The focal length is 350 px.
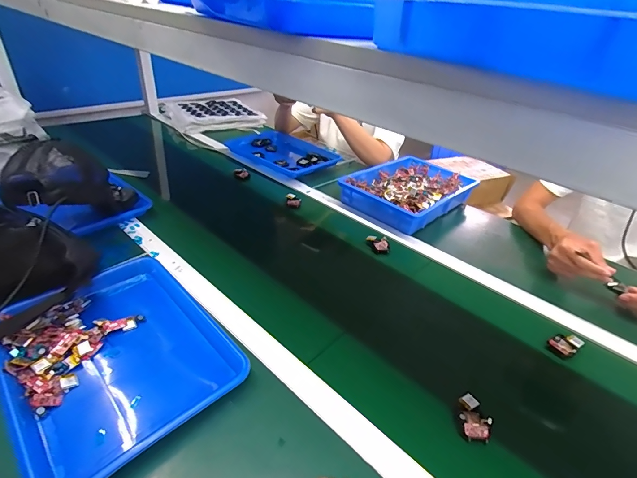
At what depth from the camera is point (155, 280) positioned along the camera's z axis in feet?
2.116

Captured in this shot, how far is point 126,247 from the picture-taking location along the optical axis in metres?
0.702

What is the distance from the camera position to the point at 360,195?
2.897ft

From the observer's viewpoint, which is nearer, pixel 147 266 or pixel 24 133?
pixel 147 266

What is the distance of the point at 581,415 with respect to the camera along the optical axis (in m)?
0.930

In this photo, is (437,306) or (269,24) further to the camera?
(437,306)

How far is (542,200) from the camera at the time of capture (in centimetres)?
91.8

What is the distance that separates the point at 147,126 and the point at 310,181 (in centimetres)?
76.8

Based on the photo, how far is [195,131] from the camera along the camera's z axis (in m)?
1.234

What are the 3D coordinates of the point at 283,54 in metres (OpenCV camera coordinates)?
(-0.033, -0.174, 0.334)

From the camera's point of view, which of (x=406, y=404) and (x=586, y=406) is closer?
(x=406, y=404)

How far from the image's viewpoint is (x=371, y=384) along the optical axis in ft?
1.855

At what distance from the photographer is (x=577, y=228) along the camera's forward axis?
92.0 centimetres

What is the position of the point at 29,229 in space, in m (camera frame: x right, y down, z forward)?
(-0.425, -0.014, 0.522)

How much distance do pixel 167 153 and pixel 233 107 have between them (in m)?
0.343

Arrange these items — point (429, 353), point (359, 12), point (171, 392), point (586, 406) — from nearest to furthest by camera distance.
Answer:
point (359, 12)
point (171, 392)
point (586, 406)
point (429, 353)

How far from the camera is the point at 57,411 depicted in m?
0.430

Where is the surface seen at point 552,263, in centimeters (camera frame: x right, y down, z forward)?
(47.4, 4.9, 71.8)

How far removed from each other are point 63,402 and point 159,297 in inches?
8.15

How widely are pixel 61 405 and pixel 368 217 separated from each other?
695 mm

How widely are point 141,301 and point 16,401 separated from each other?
7.95 inches

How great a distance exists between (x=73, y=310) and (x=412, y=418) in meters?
0.550

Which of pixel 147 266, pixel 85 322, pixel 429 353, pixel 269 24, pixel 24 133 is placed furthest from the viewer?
pixel 429 353
